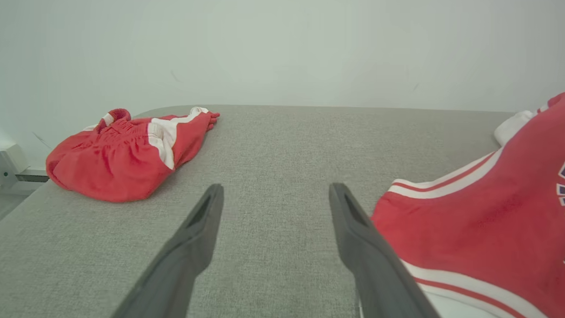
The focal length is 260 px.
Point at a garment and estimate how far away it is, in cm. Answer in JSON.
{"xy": [113, 162], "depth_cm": 26.7}
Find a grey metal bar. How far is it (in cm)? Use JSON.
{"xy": [5, 180], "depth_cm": 70.7}
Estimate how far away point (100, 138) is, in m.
0.303
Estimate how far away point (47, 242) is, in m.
0.234
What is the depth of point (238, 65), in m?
0.604
